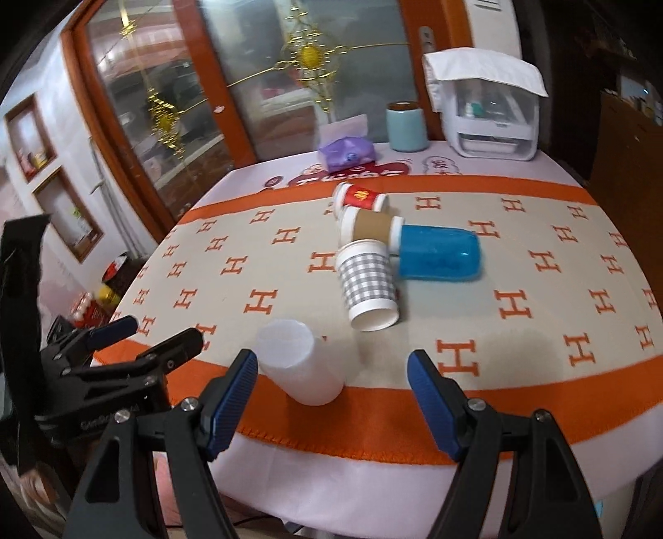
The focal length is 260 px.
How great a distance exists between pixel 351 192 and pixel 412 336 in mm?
239

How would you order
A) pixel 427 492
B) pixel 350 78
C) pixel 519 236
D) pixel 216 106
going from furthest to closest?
pixel 216 106 > pixel 350 78 > pixel 519 236 > pixel 427 492

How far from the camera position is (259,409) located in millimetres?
250

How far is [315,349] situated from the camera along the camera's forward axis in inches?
7.44

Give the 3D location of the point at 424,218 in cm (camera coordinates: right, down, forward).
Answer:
(15.5, -11.2, 39.5)

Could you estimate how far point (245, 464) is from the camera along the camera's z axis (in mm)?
208

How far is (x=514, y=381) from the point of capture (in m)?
0.199

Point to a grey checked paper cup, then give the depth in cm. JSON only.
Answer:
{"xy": [369, 286], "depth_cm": 25.5}

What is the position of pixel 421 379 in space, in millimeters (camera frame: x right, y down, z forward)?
(39, 42, 102)

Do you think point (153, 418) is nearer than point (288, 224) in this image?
Yes

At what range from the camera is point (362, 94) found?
2.015ft

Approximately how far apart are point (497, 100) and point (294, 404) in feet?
2.412

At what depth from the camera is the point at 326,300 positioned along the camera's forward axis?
330 mm

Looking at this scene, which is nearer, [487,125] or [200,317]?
[200,317]

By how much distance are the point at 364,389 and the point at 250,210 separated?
48.3cm

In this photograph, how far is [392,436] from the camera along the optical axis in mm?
203

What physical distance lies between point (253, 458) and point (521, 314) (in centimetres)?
34.6

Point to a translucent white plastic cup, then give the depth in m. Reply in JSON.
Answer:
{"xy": [301, 365], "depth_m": 0.182}

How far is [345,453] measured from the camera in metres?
0.202
